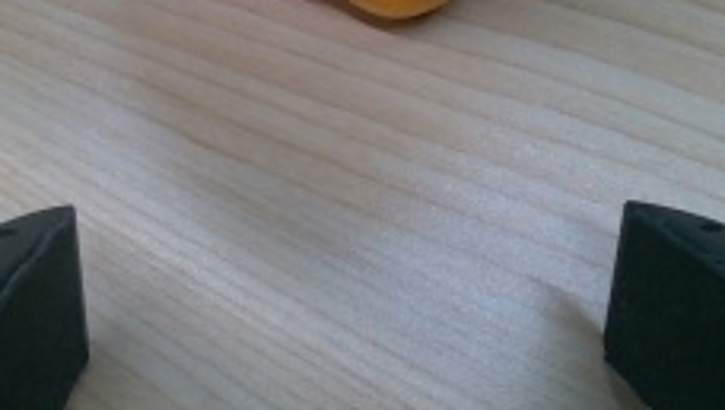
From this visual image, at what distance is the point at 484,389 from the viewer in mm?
104

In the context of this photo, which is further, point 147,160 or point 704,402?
point 147,160

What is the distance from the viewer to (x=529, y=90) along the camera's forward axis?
131 millimetres

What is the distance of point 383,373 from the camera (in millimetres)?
104

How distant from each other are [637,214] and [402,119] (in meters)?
0.049

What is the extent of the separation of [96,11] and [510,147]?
0.275 feet

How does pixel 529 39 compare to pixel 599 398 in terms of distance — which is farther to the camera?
pixel 529 39

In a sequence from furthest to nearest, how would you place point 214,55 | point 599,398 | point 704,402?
point 214,55
point 599,398
point 704,402

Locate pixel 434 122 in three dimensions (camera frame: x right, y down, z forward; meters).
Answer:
(0.012, -0.015, 0.126)

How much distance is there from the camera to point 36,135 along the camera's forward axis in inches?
4.62

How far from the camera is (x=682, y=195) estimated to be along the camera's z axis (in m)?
0.123

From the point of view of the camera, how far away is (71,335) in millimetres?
81

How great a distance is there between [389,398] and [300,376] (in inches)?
0.52

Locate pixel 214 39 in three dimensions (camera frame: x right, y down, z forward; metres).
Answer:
(-0.029, -0.032, 0.131)

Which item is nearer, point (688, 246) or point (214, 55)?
point (688, 246)

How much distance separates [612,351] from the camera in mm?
106

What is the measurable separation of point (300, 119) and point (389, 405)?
2.04 inches

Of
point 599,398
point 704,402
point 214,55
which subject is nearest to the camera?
point 704,402

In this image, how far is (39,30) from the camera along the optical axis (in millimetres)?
128

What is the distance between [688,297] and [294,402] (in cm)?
5.3

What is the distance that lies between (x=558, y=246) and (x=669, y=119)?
0.035 m

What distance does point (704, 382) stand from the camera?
77 mm

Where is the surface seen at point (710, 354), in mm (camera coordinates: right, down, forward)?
(36, 15, 76)
